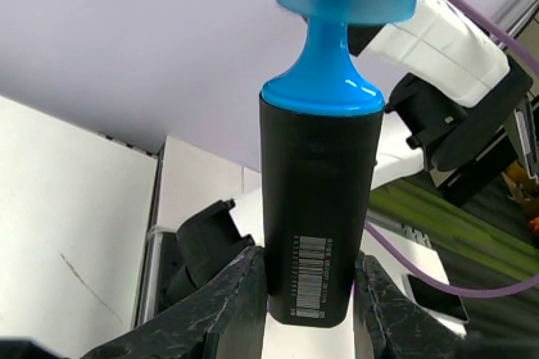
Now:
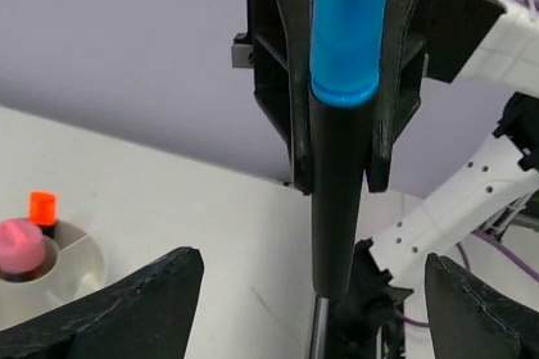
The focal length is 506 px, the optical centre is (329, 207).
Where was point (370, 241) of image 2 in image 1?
[231, 202]
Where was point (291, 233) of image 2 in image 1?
[115, 196]
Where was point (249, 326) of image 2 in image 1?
[57, 302]
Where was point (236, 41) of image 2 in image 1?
moved
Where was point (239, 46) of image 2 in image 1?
moved
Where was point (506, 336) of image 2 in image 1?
on the gripper
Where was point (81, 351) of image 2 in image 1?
on the gripper
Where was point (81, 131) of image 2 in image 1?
out of view
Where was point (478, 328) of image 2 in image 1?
on the gripper
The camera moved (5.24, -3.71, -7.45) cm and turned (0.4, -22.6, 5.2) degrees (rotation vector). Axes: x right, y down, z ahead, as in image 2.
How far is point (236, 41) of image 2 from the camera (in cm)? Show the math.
In image 1: it moved, so can't triangulate
Depth ≈ 20.6 cm
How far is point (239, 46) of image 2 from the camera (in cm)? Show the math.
In image 1: it moved, so can't triangulate
Depth ≈ 20.4 cm
